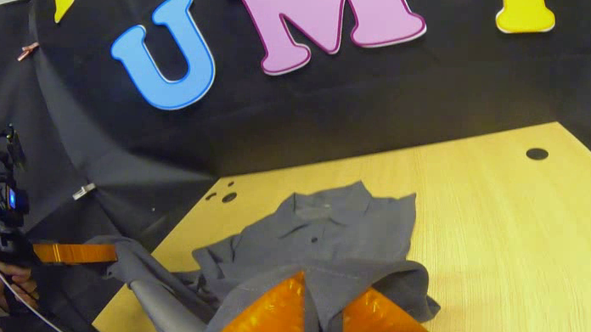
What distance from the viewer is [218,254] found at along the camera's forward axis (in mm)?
559

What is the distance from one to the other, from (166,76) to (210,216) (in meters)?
0.456

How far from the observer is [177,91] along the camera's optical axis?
63.7 centimetres

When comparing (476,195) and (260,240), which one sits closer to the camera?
(476,195)

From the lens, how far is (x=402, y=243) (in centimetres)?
38.6

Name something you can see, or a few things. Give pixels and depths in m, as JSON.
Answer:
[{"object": "shirt", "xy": [327, 230], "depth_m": 0.522}]

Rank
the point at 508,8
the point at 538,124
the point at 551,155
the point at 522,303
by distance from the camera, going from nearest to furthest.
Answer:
1. the point at 522,303
2. the point at 508,8
3. the point at 551,155
4. the point at 538,124

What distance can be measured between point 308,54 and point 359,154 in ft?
1.092

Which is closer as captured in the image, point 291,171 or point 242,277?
point 242,277

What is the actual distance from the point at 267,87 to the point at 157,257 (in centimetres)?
58.9

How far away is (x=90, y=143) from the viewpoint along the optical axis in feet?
2.641

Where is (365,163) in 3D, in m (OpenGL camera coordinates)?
(0.186, 0.007, -0.709)

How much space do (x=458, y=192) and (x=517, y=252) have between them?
0.662ft

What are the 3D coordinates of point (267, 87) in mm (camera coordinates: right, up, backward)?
(-68, 204, -604)

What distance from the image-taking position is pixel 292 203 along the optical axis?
0.630 m

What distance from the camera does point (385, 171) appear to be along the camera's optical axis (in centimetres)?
63.9

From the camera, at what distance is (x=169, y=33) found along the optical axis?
52.3 cm

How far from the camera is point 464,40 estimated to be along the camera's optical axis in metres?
0.424
